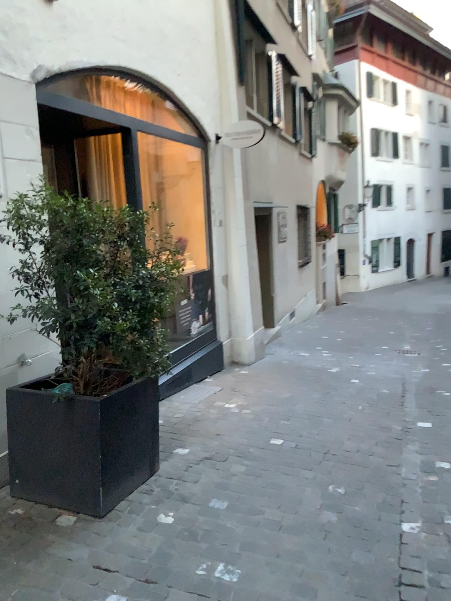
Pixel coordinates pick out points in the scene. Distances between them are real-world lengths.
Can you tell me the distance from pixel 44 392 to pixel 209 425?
60.6 inches

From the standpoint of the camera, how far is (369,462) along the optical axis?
3.22 m

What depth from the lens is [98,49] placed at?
358cm

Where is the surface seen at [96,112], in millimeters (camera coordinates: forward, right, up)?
(3537, -910, 1287)

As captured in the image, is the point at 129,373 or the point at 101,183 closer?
the point at 129,373

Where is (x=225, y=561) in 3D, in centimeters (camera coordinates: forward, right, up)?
(216, 0, -116)

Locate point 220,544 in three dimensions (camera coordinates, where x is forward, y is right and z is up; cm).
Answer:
(228, -2, -115)

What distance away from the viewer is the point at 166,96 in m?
4.56

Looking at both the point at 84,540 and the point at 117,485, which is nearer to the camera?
the point at 84,540

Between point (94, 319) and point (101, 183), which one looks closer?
point (94, 319)

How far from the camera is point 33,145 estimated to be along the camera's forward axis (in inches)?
116

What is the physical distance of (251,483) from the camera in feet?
9.45

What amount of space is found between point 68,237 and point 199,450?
1.68 m

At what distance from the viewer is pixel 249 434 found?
366 cm

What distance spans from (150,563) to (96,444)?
64 cm

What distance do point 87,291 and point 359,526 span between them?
175cm

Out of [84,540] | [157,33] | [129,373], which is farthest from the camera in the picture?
[157,33]

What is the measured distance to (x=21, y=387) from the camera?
290 cm

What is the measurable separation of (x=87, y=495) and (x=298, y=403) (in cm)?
233

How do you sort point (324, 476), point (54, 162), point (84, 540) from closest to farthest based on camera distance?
1. point (84, 540)
2. point (324, 476)
3. point (54, 162)

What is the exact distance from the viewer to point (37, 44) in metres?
3.02

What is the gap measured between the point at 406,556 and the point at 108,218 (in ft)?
7.14

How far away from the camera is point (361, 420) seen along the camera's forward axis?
405cm
